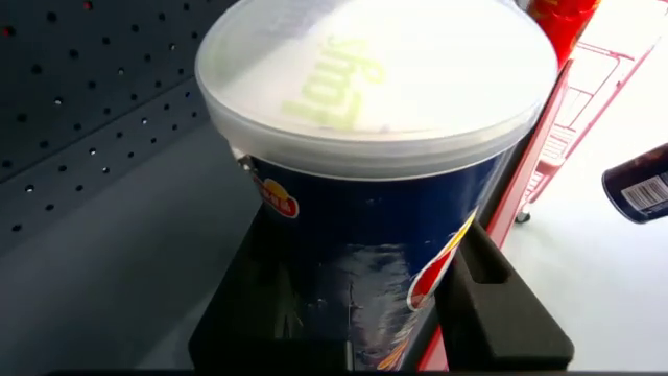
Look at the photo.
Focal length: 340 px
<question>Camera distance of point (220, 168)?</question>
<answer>Roughly 0.329 m from the viewpoint.</answer>
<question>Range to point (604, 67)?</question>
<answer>0.866 m from the camera.</answer>
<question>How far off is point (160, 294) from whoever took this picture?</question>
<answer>0.249 m.</answer>
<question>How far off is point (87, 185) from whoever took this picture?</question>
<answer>Looks like 0.296 m.</answer>
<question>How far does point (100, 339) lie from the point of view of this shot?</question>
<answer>About 0.228 m.</answer>
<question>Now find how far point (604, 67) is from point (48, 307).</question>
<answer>Somewhere around 1.160 m.</answer>
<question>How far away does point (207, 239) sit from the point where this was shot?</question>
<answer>Roughly 0.279 m from the viewpoint.</answer>
